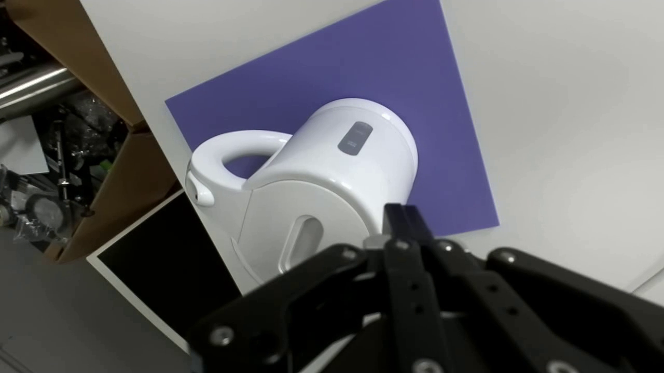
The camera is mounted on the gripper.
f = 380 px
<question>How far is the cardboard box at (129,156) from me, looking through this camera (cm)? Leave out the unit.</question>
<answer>87.5</answer>
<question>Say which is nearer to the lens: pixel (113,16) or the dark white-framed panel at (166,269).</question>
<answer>pixel (113,16)</answer>
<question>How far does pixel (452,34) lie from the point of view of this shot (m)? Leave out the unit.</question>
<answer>0.353</answer>
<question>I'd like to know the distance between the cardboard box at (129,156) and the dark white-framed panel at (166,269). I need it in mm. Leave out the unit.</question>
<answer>382</answer>
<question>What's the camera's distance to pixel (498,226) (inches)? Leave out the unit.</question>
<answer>16.6</answer>
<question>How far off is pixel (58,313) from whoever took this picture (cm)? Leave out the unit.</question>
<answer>99.7</answer>
